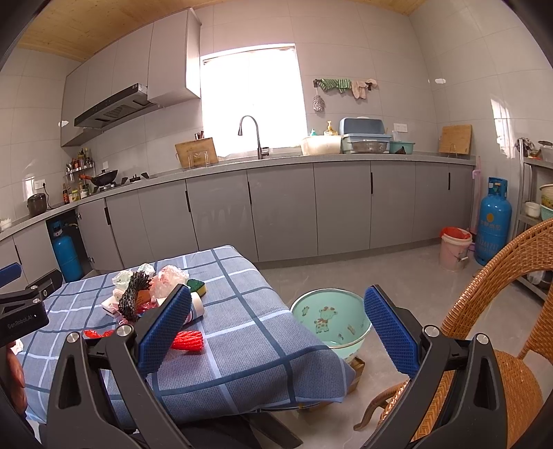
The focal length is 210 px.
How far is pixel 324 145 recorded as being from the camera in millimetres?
1295

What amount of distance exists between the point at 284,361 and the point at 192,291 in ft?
0.857

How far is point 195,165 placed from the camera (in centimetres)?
169.9

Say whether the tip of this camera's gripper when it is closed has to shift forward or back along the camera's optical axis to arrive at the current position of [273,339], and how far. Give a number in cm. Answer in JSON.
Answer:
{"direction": "forward", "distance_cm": 19.5}

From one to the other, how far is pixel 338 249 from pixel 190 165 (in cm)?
139.1

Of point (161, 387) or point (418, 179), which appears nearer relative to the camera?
point (161, 387)

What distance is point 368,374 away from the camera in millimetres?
625

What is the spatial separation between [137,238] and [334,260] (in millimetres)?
1549

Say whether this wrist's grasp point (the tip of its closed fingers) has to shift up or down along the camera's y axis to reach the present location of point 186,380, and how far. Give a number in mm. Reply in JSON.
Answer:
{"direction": "down", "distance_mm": 194}

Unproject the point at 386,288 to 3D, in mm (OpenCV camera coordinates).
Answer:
(669, 376, 1152)

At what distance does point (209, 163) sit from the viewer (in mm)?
1703

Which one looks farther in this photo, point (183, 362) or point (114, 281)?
point (114, 281)

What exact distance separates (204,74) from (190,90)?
371mm

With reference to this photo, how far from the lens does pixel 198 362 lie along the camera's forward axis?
0.910ft

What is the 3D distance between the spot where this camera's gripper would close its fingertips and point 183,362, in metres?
0.281

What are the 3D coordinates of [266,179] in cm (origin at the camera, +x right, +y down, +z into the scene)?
(-6.8, -30.1, 133.8)

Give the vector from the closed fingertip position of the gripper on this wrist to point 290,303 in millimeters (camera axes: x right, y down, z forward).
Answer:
(75, 398, 1030)

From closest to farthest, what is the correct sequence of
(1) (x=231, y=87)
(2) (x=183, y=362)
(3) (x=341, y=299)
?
1. (2) (x=183, y=362)
2. (3) (x=341, y=299)
3. (1) (x=231, y=87)

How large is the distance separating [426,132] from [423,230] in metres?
1.161

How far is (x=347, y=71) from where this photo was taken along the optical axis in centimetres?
156.8

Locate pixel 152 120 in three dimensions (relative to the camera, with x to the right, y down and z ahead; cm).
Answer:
(-124.3, -106.1, 167.0)

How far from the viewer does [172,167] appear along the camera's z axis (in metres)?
1.819

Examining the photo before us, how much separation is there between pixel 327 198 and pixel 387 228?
54.7 centimetres

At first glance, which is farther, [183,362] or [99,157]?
[99,157]

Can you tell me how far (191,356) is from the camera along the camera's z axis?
288 millimetres

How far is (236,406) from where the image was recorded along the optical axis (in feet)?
0.766

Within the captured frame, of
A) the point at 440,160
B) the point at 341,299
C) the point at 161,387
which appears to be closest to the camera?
the point at 161,387
